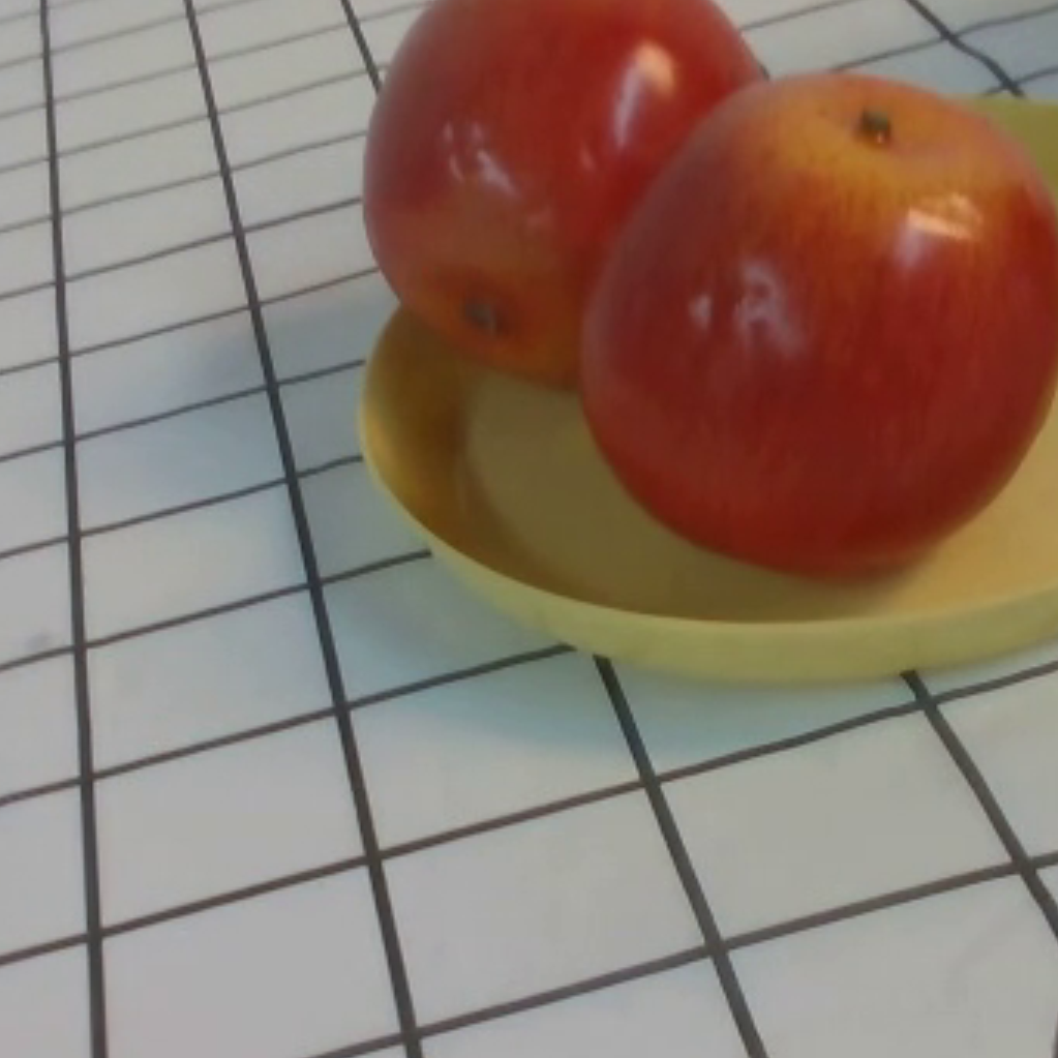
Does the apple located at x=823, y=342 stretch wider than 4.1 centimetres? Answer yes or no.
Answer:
Yes.
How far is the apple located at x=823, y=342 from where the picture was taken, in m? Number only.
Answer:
0.288
